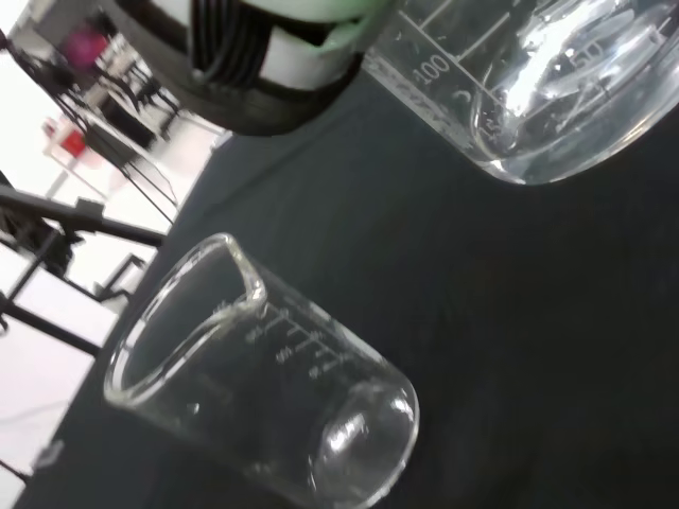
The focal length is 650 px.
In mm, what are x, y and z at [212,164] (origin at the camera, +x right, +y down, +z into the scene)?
(-149, -104, 744)

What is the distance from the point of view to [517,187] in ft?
0.964

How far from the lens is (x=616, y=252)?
8.97 inches

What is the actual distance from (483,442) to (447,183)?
0.516 ft

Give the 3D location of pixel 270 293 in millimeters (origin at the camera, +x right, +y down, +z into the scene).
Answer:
(-23, 12, 205)

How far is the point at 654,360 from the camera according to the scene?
0.631ft

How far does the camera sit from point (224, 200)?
2.020ft

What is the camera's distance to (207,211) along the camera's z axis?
0.634 m

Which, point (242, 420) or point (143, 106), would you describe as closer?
point (242, 420)

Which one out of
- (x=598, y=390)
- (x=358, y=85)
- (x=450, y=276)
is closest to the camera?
(x=598, y=390)

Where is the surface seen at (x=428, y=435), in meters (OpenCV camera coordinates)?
(0.031, 0.066, 0.238)

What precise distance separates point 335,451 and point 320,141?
319mm

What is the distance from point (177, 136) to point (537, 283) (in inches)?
174.30

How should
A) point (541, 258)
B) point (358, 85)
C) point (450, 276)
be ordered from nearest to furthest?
point (541, 258) < point (450, 276) < point (358, 85)

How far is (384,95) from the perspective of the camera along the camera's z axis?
0.484m

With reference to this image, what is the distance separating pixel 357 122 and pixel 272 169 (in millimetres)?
110

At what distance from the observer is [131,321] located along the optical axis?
594 mm

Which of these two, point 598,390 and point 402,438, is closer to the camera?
point 598,390

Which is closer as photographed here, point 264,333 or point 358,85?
point 264,333

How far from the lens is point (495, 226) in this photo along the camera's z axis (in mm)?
287

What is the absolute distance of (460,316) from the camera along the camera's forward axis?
10.46 inches

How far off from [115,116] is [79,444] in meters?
4.174
